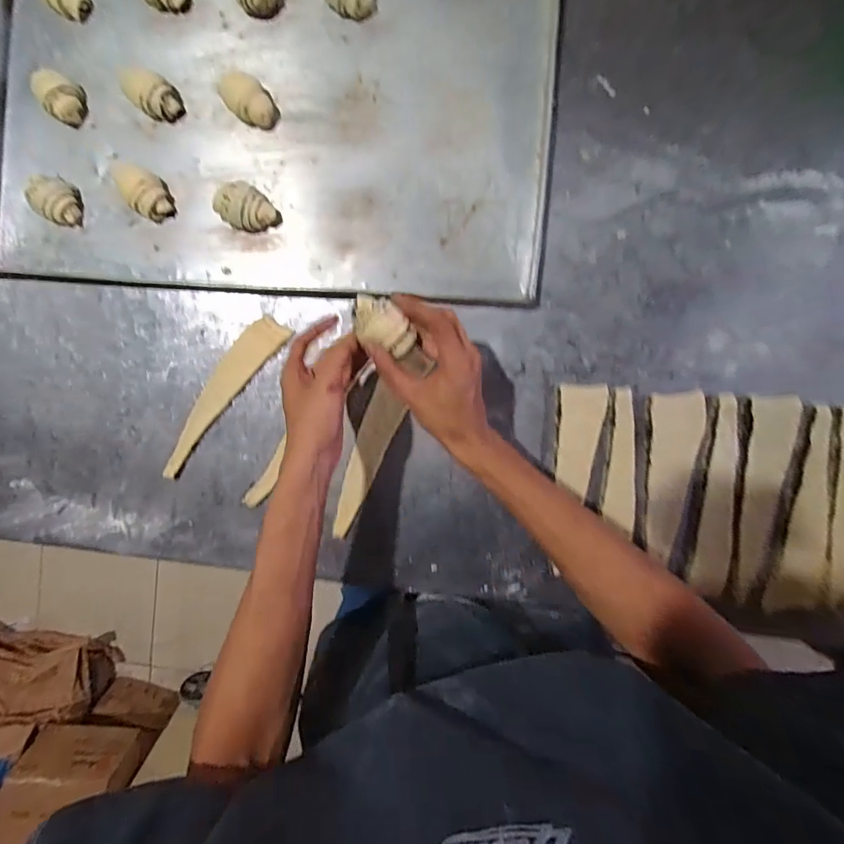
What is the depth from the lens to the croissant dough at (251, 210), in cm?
54.9
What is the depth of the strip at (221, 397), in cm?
56.8
